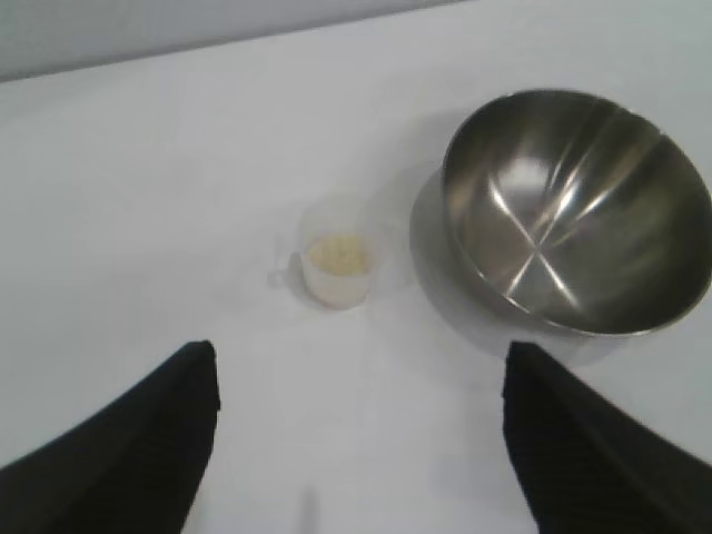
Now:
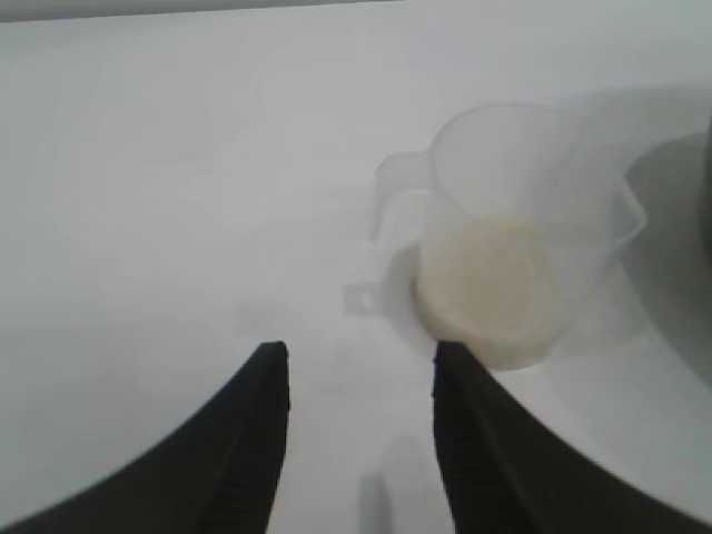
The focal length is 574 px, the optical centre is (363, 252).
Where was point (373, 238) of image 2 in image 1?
[280, 241]
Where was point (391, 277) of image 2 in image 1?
[290, 265]
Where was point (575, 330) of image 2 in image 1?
[382, 287]
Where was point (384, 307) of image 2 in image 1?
[287, 283]
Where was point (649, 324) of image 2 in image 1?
[419, 280]
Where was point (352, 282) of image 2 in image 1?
[270, 269]
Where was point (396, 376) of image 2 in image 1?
[293, 319]
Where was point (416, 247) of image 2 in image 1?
[304, 245]
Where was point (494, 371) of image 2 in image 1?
[340, 312]
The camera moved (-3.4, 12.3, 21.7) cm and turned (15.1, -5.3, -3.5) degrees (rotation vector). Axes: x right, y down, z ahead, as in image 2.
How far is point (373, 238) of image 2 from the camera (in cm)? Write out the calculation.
Match in image 1: (280, 241)
Lens distortion: small
Without the rotation = (280, 241) rotated by (-15.1, 5.3, 3.5) degrees = (328, 391)
Disparity in y = 391 - 238 = 153 px
Pixels from centre = 391 - 252 = 139 px
Depth = (focal length · move down - pixels from centre · move ahead) / disparity = (574 · 12.3 - 139 · 21.7) / 153 = (7060.2 - 3016.3) / 153 = 4043.9 / 153 = 26.4 cm
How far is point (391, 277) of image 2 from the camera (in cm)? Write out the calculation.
Match in image 1: (290, 265)
Lens distortion: small
Without the rotation = (290, 265) rotated by (-15.1, 5.3, 3.5) degrees = (336, 417)
Disparity in y = 417 - 277 = 140 px
Pixels from centre = 417 - 252 = 165 px
Depth = (focal length · move down - pixels from centre · move ahead) / disparity = (574 · 12.3 - 165 · 21.7) / 140 = (7060.2 - 3580.5) / 140 = 3479.7 / 140 = 24.9 cm
